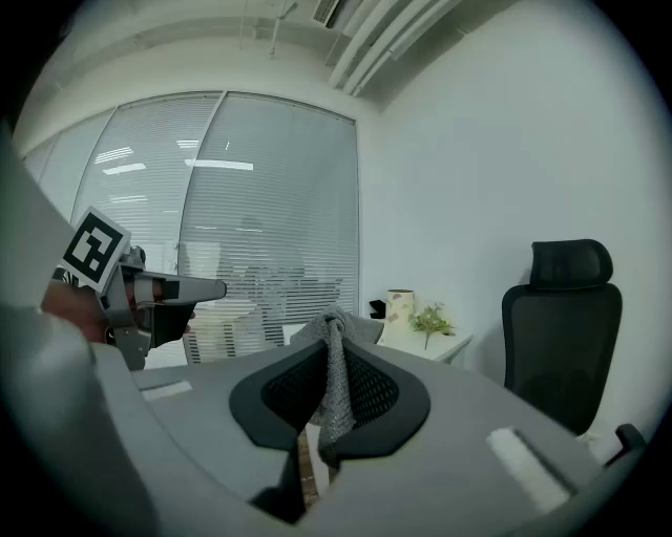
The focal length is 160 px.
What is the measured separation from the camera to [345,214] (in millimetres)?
1027

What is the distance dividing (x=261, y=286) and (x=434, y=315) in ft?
2.960

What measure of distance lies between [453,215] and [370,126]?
1.103 metres

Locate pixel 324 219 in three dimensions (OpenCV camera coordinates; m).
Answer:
(-0.071, -0.285, 0.971)

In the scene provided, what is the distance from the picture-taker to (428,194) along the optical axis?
79.8cm

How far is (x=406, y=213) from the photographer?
36.90 inches

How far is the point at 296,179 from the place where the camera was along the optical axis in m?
0.901

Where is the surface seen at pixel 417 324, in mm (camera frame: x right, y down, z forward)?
(417, 308, 736)

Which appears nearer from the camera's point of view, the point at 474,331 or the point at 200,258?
the point at 474,331

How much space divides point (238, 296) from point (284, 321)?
291 millimetres

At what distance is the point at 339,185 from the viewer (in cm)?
101.2

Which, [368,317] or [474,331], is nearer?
[474,331]

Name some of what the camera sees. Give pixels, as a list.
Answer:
- grey knitted cloth [338,325]

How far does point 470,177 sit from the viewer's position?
1.897 feet

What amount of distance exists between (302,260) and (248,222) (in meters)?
0.377

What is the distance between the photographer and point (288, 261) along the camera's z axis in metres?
0.884

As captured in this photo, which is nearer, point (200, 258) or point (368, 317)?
point (200, 258)

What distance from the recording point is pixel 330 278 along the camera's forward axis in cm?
98.5
